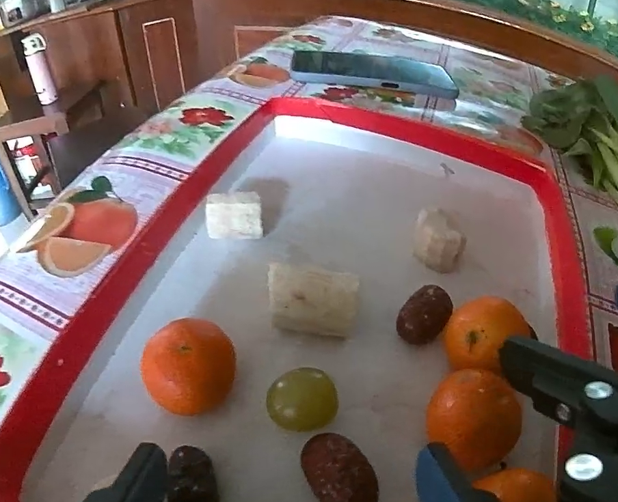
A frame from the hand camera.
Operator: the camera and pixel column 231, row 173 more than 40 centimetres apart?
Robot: no
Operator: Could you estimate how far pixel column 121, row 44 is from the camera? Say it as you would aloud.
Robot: one hundred fourteen centimetres
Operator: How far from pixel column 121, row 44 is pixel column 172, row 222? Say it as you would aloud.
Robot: one hundred twenty-seven centimetres
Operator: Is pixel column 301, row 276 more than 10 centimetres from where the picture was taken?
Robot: yes
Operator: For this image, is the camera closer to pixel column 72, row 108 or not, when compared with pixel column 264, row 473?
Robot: no
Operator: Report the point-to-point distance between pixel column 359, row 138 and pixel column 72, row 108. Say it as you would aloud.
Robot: one hundred fifteen centimetres
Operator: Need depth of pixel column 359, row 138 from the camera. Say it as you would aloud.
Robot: twenty-nine centimetres
